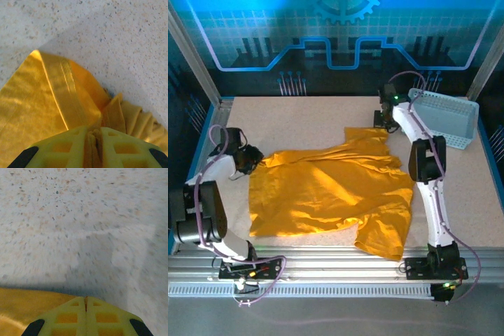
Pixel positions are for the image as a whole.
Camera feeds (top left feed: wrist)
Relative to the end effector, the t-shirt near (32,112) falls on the left.
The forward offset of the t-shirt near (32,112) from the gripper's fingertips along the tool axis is 4.0 centimetres.
